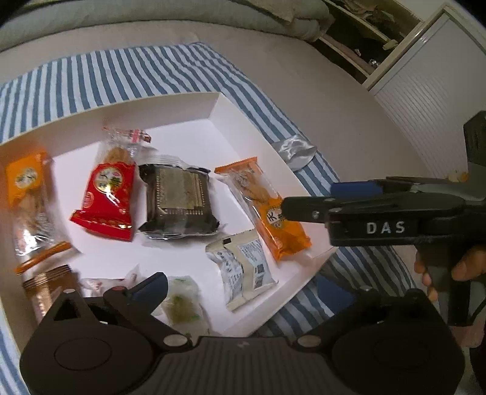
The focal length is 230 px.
If the gripper fingers can only open to 26 millimeters, is the white packet seen at <238, 255> narrow enough to fit between them? Answer in JSON.
Answer:
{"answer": false}
The camera is staying still. Which way should the blue-striped cloth seen at <85, 77> move so it's centred from side to side in the photo? Answer in JSON.
Answer:
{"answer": "right"}
If the robot picked up the blue-striped cloth seen at <85, 77>, which horizontal direction would it need to carry it to reach the orange packet seen at <285, 238>? Answer in JSON.
Answer:
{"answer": "right"}
If the robot picked up the white packet seen at <238, 255>, which horizontal direction would it need to carry it to reach the blue-striped cloth seen at <85, 77>? Answer in JSON.
Answer:
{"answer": "left"}
Which way does the blue-striped cloth seen at <85, 77> have to go in the picture to reach the orange packet seen at <285, 238>? Up or down? Answer in JSON.
Answer:
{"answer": "down"}
